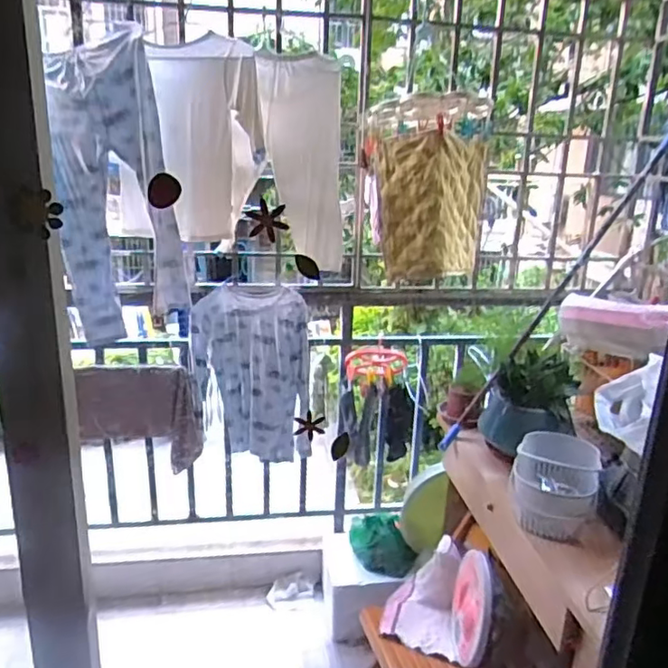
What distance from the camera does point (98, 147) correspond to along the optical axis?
67.09 inches

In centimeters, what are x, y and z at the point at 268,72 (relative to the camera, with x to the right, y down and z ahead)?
(-19.4, -78.0, 174.4)

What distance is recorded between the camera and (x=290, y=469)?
2270 millimetres

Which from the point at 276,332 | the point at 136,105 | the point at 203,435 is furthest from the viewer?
the point at 203,435

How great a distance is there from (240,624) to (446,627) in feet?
2.647

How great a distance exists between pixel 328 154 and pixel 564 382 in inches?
39.07

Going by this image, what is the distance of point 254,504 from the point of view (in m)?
2.291

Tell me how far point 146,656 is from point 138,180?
5.138ft

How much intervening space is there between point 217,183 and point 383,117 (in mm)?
547

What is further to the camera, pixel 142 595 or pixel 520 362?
pixel 142 595

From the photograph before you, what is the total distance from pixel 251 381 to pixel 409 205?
30.97 inches

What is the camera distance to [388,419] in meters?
2.279

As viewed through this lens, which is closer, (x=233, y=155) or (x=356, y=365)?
(x=233, y=155)

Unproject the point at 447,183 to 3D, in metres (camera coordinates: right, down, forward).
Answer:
(0.318, -0.418, 1.623)

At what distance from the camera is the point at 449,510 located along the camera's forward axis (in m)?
1.918

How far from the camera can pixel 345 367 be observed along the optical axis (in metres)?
2.081

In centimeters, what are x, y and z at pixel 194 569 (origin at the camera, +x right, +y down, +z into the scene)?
(-55.1, 93.4, 230.0)

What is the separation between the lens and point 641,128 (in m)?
2.085

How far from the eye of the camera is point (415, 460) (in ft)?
7.691

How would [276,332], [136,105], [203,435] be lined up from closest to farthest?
1. [136,105]
2. [276,332]
3. [203,435]

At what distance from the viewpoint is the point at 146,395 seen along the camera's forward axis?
2.079 meters

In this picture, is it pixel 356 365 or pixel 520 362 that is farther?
pixel 356 365

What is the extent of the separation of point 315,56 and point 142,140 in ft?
1.855
